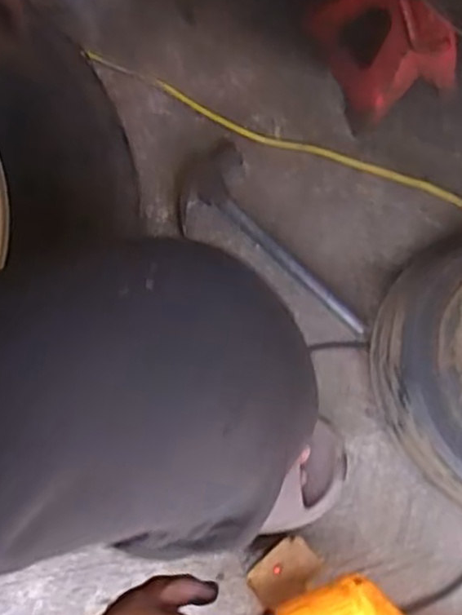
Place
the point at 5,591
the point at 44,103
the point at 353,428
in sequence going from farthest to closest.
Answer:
1. the point at 353,428
2. the point at 5,591
3. the point at 44,103

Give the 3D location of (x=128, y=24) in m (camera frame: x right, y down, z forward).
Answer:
(-0.143, -0.400, 0.848)

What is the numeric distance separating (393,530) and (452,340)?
22.2 centimetres

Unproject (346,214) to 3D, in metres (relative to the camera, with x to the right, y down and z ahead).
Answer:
(0.145, -0.125, 0.854)

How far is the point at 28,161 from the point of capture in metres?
0.597

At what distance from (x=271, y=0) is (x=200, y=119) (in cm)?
18.4

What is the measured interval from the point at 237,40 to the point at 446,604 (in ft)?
2.316

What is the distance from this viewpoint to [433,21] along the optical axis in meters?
0.729

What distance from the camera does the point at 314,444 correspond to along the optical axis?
740mm

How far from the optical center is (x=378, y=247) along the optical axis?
85.4 centimetres

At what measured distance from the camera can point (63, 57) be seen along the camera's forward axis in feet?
1.906

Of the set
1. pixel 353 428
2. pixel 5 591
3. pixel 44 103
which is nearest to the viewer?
pixel 44 103

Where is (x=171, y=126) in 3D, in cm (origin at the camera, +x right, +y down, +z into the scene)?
(-8.0, -24.4, 82.8)

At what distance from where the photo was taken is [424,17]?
0.722 metres

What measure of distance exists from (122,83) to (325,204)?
315 millimetres

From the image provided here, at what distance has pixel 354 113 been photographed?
0.867m

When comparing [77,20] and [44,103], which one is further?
[77,20]

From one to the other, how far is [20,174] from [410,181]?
0.509 m

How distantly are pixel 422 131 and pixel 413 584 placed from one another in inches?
21.77

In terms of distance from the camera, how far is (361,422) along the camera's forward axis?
806 millimetres

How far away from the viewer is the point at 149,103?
0.834m

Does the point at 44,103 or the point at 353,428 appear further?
the point at 353,428

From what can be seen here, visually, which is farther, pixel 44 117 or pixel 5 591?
pixel 5 591
